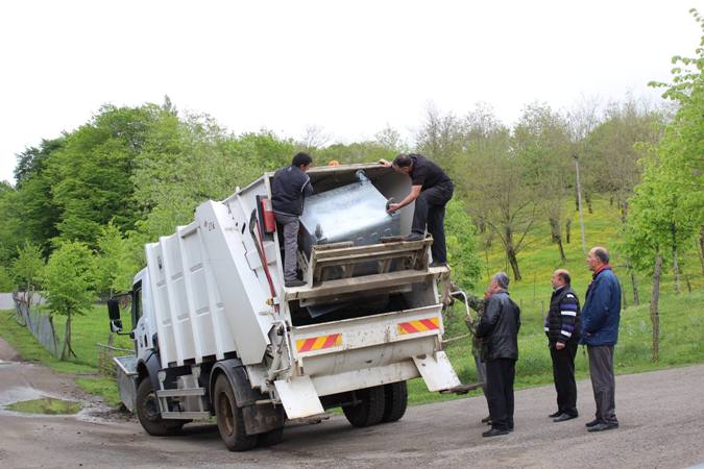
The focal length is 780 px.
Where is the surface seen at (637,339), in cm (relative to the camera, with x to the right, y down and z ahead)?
(671, 246, 1833)

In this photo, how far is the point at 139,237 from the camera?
1032 inches

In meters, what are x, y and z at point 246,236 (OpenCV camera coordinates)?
(-1.19, 0.02, 8.81)

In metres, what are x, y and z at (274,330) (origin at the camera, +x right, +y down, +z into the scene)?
(-0.82, 1.02, 8.30)

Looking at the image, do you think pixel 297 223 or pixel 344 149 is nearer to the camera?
pixel 297 223

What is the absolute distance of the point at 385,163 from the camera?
9.12m

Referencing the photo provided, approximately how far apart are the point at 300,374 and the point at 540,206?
4265 centimetres

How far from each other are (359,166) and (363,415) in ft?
11.9

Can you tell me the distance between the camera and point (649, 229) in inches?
796

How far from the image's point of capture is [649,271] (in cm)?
2470

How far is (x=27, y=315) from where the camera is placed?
4381 cm

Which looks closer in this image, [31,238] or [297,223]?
[297,223]

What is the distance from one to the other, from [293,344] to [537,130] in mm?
55290

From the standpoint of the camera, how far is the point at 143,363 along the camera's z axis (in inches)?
484

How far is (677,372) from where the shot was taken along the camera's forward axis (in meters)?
13.1

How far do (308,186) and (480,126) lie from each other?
180ft

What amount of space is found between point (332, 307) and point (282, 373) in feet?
3.07

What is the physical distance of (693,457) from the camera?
6109 millimetres

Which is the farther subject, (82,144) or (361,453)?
(82,144)

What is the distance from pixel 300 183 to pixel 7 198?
251 feet

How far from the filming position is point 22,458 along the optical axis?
895 cm
